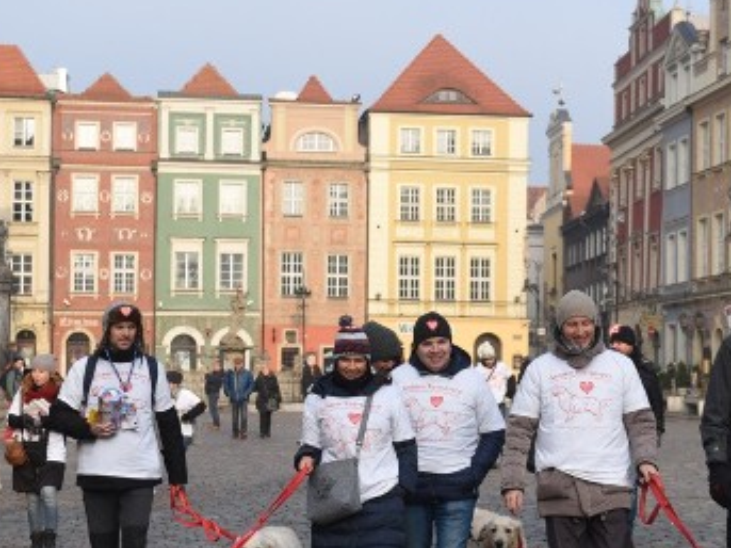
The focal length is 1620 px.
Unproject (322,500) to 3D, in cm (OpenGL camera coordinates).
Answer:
(-21, -110, -782)

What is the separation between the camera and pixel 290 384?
238 feet

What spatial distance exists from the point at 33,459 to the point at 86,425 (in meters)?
4.50

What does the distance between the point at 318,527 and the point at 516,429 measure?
1.09 m

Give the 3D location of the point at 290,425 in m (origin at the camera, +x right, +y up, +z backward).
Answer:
(-2.09, -4.26, -45.44)

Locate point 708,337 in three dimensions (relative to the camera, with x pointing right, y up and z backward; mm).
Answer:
(13449, -2511, -63204)

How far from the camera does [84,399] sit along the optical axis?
8956 millimetres

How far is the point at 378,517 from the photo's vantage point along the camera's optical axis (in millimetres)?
7868

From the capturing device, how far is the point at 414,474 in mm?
8150

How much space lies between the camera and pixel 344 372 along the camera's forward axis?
26.6 ft

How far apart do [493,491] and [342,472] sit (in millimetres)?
11023

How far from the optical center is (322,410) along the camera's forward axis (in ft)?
26.4

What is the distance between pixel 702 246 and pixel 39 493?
5431 centimetres

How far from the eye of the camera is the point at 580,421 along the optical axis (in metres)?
7.92

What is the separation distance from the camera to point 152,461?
29.4 feet

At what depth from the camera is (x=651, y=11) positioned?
248 ft

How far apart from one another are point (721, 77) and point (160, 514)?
165 feet

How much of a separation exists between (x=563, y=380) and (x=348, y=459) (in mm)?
1136
